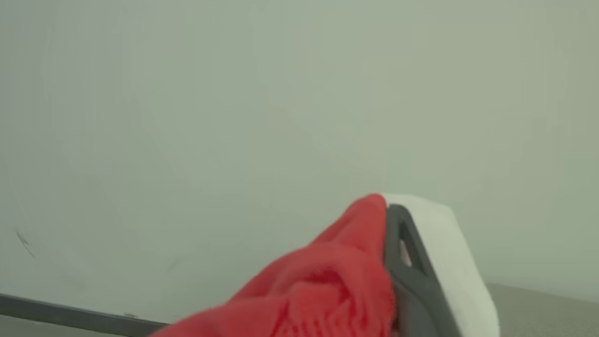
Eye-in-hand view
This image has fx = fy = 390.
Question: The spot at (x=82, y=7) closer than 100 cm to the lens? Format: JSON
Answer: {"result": true}

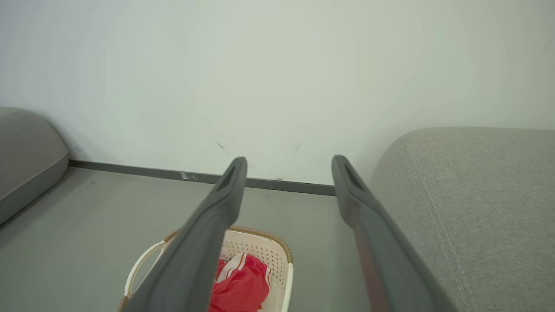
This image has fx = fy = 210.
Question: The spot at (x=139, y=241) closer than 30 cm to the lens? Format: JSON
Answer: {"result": false}

